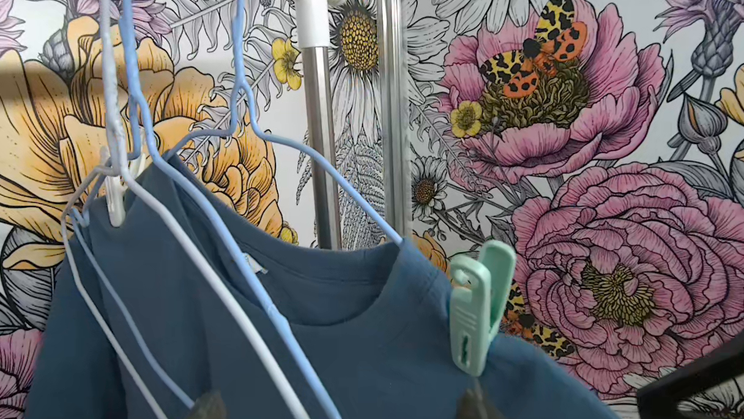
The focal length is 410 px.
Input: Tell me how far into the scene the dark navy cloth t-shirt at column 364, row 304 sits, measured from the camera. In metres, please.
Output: 0.21 metres.
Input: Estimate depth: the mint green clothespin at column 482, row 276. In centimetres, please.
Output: 13 centimetres.
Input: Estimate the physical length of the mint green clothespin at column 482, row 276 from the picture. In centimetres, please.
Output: 5 centimetres.
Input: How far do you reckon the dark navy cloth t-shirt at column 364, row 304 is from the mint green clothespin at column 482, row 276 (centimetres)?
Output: 9 centimetres.
